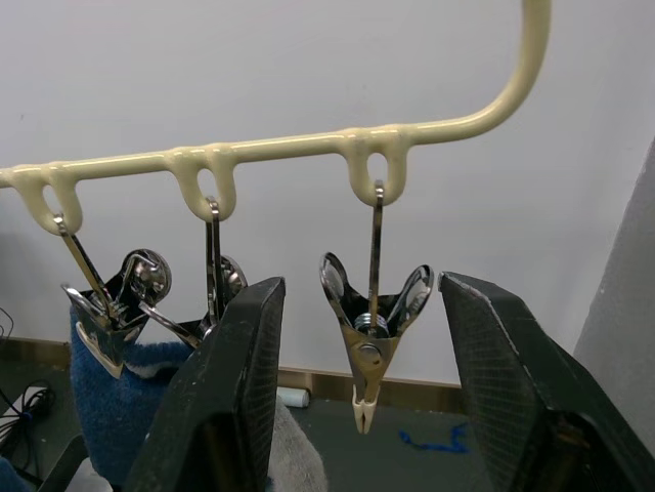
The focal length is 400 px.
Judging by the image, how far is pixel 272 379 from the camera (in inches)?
3.29

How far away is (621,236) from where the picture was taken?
70.8 centimetres

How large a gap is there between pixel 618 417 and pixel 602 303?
0.852m

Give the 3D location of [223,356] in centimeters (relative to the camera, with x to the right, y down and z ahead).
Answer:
(-1.8, 2.0, 6.8)

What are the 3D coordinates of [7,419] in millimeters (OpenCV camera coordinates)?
(-776, 429, 941)

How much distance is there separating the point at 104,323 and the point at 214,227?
0.193ft

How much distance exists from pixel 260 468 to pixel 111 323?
110 millimetres

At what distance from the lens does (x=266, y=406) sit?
0.077 meters

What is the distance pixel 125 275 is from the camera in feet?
0.455

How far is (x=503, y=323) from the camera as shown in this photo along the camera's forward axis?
73 millimetres

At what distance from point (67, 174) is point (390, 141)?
0.114 m

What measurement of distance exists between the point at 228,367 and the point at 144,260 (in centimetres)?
8.6

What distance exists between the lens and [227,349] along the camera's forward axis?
0.228ft

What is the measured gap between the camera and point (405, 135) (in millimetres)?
126

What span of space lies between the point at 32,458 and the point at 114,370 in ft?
3.561

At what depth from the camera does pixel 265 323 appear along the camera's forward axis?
79 mm

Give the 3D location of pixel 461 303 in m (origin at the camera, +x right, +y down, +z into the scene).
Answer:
(0.031, 0.015, 0.093)

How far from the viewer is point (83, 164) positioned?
0.140m
